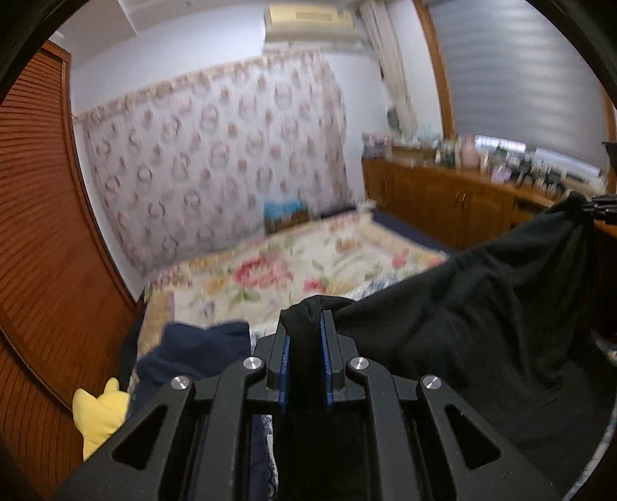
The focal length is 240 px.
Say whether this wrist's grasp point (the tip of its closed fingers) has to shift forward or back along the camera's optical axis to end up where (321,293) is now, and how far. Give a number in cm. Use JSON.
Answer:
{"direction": "forward", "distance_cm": 73.7}

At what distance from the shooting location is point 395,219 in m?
1.333

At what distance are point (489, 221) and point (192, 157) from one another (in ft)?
6.937

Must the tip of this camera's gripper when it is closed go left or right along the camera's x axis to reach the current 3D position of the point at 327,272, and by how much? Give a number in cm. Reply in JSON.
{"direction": "right", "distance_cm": 8.9}

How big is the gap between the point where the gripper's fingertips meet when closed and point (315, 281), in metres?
0.816

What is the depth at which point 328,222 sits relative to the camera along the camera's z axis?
1.434m

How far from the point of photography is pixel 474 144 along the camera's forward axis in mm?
1232

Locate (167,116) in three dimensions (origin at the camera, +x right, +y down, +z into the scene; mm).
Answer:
(-1067, -1072, 1363)

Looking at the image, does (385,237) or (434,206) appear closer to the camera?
(385,237)

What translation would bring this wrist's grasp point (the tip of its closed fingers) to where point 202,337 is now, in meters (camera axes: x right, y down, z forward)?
(-0.126, 0.064, 0.125)

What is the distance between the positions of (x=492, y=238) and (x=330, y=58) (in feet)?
6.472

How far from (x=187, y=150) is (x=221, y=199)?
49.6cm

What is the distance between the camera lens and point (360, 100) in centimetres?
186.6

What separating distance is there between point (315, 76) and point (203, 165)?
48.10 inches

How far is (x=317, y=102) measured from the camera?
1732 millimetres

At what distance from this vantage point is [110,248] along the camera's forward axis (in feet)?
5.039

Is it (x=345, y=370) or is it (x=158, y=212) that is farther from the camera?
(x=158, y=212)

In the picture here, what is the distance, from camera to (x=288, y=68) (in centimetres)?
152.1

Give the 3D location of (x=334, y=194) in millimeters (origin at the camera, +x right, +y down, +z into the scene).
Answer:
(255, -569, 2117)

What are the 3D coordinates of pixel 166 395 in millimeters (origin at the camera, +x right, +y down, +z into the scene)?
(-44, 44, 56)

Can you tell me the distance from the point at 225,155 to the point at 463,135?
6.048ft

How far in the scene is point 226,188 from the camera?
1.792 m

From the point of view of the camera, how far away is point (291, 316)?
0.381ft

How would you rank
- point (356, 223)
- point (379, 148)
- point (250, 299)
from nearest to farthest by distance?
point (250, 299) → point (356, 223) → point (379, 148)

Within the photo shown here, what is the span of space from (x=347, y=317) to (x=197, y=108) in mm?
1959

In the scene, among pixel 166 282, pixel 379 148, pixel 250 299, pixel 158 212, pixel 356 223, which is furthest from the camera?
pixel 379 148

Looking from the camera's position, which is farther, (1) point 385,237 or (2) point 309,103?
(2) point 309,103
